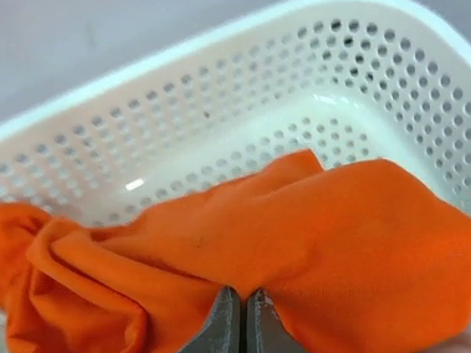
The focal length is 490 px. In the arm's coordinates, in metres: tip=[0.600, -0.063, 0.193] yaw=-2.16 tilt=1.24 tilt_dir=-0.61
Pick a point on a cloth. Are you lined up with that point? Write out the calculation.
Cloth: at (351, 245)
Where the gripper would land, going straight down: (244, 301)
Offset right in the image: about 0.030 m
Offset up in the image: about 0.012 m
Image right, in the arm's axes = (cos(yaw), sin(yaw)) = (cos(-2.16), sin(-2.16)) = (-0.556, -0.831)
Image up, in the arm's axes = (-sin(yaw), cos(yaw)) = (0.831, -0.556)
Move = offset right * image right + offset up * image up = 0.030 * (-0.556, -0.831) + 0.012 * (0.831, -0.556) = (-0.007, -0.032) m
New position = tip + move = (0.600, -0.063) + (-0.007, -0.032) = (0.593, -0.095) m
Length of the move = sqrt((-0.007)^2 + (-0.032)^2) = 0.033 m
Lined up (within 0.02 m)? 0.033 >= 0.02, so no
